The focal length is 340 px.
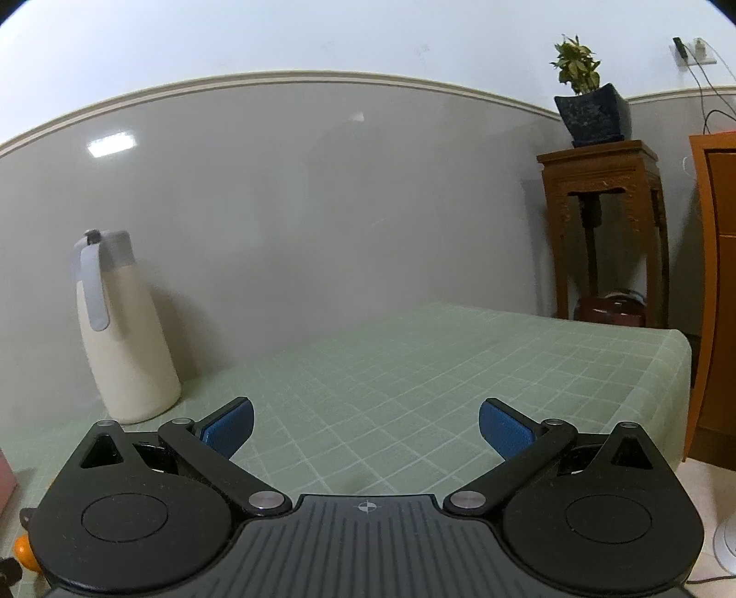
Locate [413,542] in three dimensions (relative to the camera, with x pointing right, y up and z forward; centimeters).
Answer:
(0.8, -3.6, 4.6)

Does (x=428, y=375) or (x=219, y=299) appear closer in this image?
(x=428, y=375)

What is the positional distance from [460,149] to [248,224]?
551mm

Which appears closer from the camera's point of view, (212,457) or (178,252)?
(212,457)

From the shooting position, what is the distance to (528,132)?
0.892 meters

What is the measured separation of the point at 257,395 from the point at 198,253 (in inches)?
10.89

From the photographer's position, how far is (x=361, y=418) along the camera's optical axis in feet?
1.054

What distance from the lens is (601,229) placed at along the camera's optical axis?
93.4cm

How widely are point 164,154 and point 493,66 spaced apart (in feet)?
3.188

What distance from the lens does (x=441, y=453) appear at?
0.242 metres

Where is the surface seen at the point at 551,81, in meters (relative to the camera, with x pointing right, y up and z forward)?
(0.734, 0.922, 0.962)

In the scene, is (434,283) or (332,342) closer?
(332,342)

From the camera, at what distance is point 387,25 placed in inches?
25.50

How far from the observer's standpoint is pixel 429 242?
74.3cm

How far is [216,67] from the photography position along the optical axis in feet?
1.640

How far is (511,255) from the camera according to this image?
87.6 cm

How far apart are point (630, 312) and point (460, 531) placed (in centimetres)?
97.7
